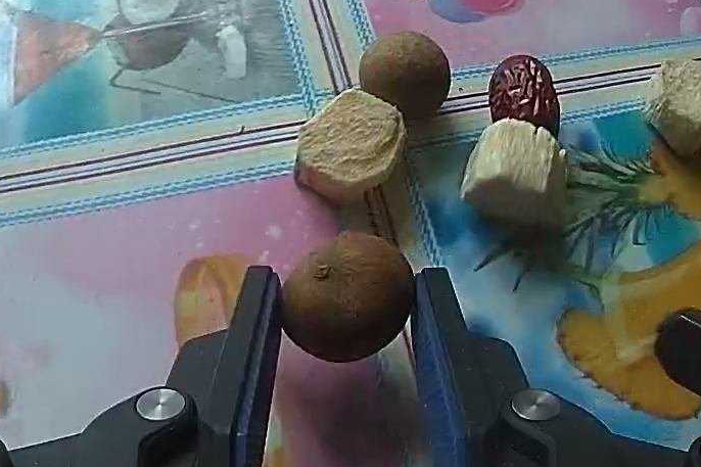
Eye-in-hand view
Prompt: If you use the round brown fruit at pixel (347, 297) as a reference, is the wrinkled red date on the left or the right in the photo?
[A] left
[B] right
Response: [B]

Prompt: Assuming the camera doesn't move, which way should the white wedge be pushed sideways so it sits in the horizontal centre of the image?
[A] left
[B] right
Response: [A]

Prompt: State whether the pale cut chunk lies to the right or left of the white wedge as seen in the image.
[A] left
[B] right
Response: [A]

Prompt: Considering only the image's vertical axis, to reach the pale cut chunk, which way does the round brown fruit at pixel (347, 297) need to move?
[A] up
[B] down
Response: [A]

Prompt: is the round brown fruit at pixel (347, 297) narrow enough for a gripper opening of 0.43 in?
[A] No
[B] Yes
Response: [A]

